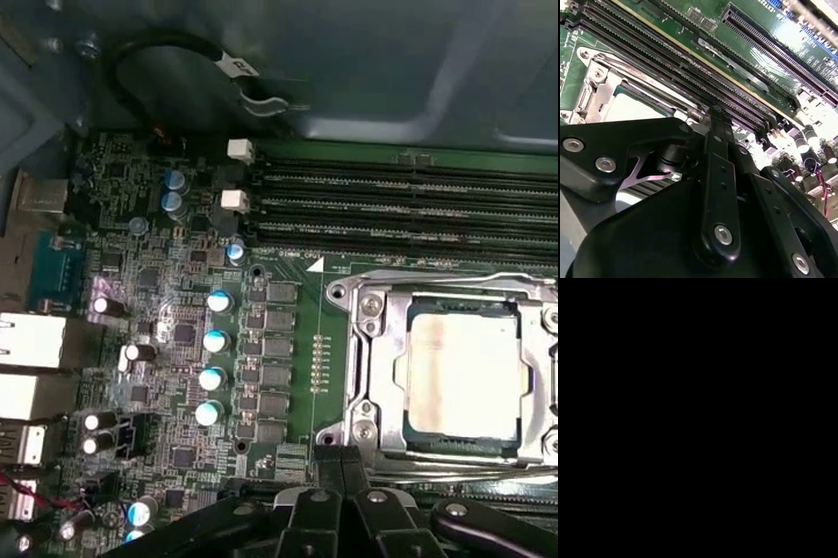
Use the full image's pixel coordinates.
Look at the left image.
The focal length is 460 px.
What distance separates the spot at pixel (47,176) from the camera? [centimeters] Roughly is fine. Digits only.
18
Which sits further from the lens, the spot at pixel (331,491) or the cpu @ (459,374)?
cpu @ (459,374)
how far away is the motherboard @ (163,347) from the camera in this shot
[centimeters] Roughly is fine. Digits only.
18
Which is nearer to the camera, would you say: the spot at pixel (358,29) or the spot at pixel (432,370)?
spot at pixel (358,29)
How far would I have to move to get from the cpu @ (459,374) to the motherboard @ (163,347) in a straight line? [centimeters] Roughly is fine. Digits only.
11
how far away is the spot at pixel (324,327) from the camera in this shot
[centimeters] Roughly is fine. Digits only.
18
